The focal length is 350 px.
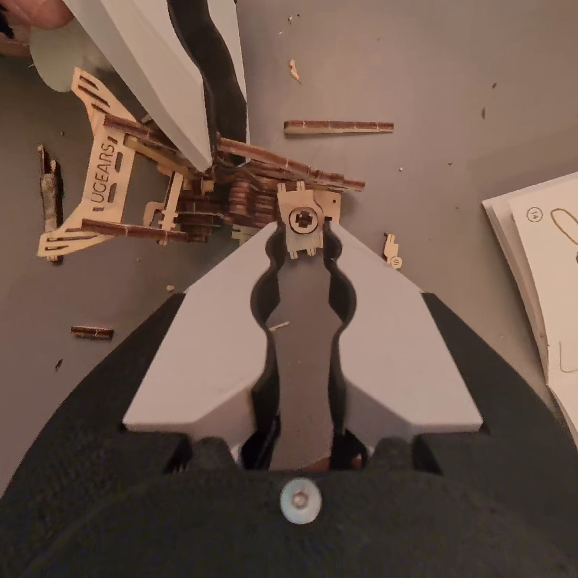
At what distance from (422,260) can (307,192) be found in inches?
2.54

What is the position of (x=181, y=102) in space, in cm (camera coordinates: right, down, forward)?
(-3.3, -5.8, 10.4)

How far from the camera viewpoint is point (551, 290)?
0.141 meters

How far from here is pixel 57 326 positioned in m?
0.178

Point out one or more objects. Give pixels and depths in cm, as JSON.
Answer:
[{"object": "grey table", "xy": [429, 21], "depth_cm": 16.1}, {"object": "loose wooden stick", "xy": [339, 126], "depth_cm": 16.1}]

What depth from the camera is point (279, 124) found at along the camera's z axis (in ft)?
0.552

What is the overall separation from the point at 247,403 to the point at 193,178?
0.313 ft

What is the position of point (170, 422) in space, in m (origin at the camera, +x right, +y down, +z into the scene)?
(-0.021, 0.024, 0.067)

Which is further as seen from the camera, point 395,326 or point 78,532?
point 395,326

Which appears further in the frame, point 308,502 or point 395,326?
point 395,326

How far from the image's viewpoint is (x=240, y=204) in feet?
0.442

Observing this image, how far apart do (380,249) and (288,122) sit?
7.5 cm

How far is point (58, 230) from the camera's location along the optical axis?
0.357 ft

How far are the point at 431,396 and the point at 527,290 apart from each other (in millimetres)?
110

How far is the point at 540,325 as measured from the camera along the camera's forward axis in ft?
0.484

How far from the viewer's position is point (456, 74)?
6.30 inches

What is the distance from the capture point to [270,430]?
168mm

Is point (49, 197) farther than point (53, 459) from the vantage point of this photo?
Yes
